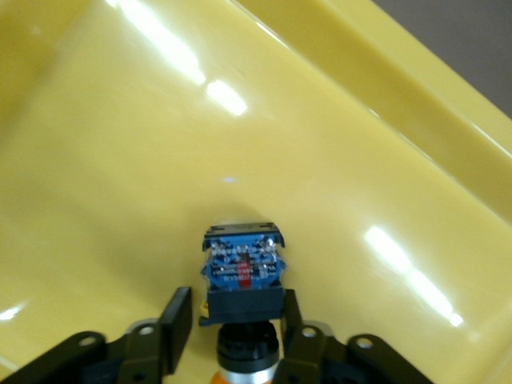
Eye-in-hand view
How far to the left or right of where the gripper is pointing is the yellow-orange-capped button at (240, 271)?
Right 0.3 centimetres
